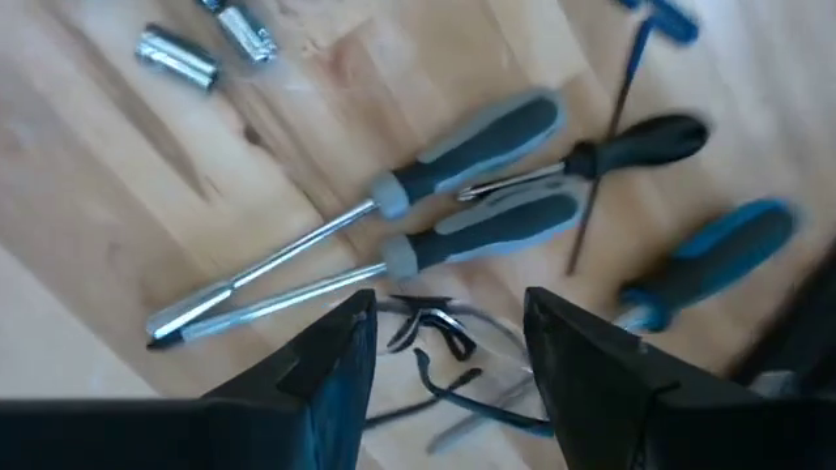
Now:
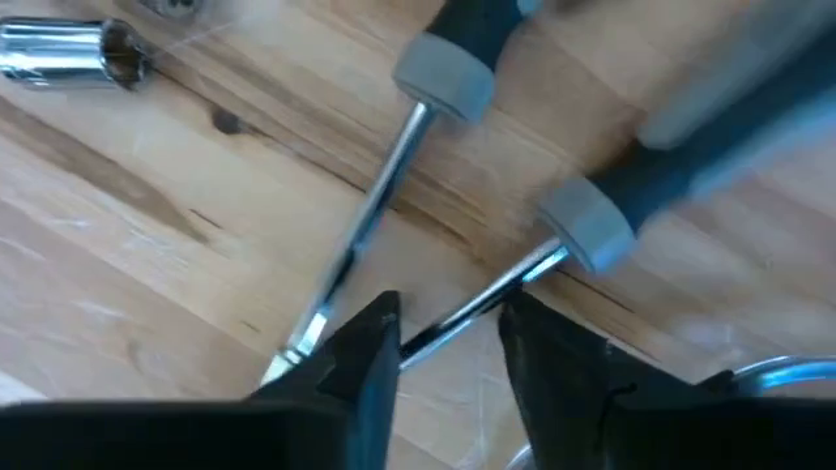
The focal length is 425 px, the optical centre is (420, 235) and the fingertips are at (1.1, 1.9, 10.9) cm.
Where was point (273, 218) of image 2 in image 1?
[257, 202]
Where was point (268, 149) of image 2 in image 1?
[271, 162]
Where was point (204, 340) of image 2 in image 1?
[174, 257]
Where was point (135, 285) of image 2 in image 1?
[139, 207]
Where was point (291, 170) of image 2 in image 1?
[280, 180]
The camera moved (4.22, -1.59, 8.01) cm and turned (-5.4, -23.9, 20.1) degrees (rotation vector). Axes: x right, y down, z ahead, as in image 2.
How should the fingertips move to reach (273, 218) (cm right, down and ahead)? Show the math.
Match in image 1: (257, 202)
Lens distortion: small
Without the rotation = (257, 202) rotated by (5.4, 23.9, -20.1) degrees = (430, 190)
Shift in x = 430 - 273 = 157 px
Pixels from centre = 430 - 420 = 10 px
Depth = (focal length · move right - pixels from centre · move ahead) / shift = (425 · 4.22 - 10 · 8.01) / 157 = (1793.5 - 80.1) / 157 = 1713.4 / 157 = 10.9 cm
Right of the camera = (x - centre x) · depth / focal length = (273 - 420) · 10.9 / 425 = -3.8 cm
Down from the camera = (y - centre y) · depth / focal length = (218 - 235) · 10.9 / 425 = -0.4 cm
Offset = (right, down, depth) - fingertips = (-3.8, -0.4, 10.9) - (1.1, 1.9, 10.9) = (-4.9, -2.3, 0.0) cm
Would the fingertips close on that exact spot? no
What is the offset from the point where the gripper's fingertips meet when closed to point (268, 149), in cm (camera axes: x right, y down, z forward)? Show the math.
Match in image 1: (271, 162)
Lens distortion: small
Without the rotation = (271, 162) rotated by (5.4, 23.9, -20.1) degrees = (428, 150)
Shift in x = 428 - 268 = 160 px
Pixels from centre = 428 - 420 = 8 px
Depth = (focal length · move right - pixels from centre · move ahead) / shift = (425 · 4.22 - 8 · 8.01) / 160 = (1793.5 - 64.08) / 160 = 1729.42 / 160 = 10.8 cm
Right of the camera = (x - centre x) · depth / focal length = (268 - 420) · 10.8 / 425 = -3.9 cm
Down from the camera = (y - centre y) · depth / focal length = (149 - 235) · 10.8 / 425 = -2.2 cm
Offset = (right, down, depth) - fingertips = (-3.9, -2.2, 10.8) - (1.1, 1.9, 10.9) = (-5.0, -4.1, -0.1) cm
Would the fingertips close on that exact spot? no
